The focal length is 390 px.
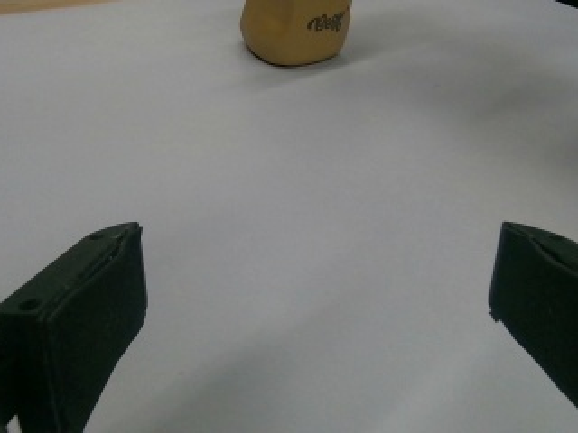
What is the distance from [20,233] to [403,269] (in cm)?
16.8

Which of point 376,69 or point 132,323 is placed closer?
point 132,323

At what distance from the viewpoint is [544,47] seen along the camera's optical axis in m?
0.399

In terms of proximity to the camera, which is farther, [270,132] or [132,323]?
[270,132]

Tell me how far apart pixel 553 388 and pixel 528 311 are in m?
0.090

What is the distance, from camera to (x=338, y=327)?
0.503 ft

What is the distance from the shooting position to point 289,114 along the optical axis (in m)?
0.255

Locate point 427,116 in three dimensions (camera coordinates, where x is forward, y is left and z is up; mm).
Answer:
(276, -96, 70)

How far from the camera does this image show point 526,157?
25.5 centimetres

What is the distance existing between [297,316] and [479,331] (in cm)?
7.5

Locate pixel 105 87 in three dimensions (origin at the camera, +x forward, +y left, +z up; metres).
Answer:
(0.250, 0.120, 0.084)

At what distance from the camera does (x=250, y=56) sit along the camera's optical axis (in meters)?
0.305

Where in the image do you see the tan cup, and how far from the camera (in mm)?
[298, 29], 277 mm

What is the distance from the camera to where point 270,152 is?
0.224m

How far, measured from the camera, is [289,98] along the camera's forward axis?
26.9cm

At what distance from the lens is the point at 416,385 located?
141 mm

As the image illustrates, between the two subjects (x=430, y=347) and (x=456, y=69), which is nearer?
(x=430, y=347)

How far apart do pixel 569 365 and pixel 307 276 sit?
10.4 centimetres
